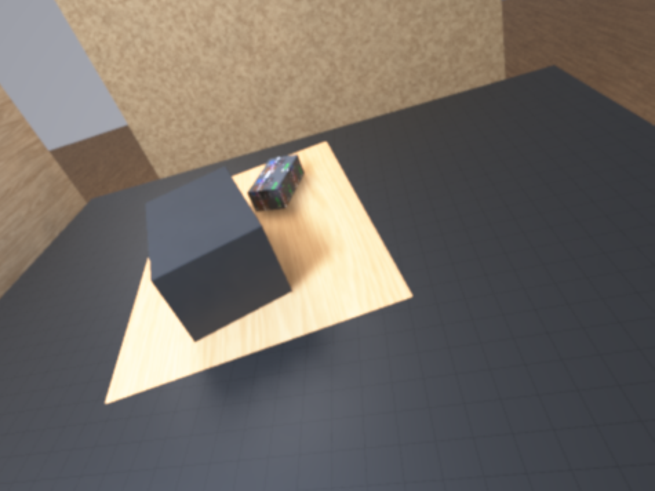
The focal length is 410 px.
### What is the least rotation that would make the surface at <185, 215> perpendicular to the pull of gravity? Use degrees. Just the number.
0

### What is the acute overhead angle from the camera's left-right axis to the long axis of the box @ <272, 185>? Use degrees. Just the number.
76

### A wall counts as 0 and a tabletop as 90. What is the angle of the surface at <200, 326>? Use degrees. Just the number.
0

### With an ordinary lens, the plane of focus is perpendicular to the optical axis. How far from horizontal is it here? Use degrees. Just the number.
54

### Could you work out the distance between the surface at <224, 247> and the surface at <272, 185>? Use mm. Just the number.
217

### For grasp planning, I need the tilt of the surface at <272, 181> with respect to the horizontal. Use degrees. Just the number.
2

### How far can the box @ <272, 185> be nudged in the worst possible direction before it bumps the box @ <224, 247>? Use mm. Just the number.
19

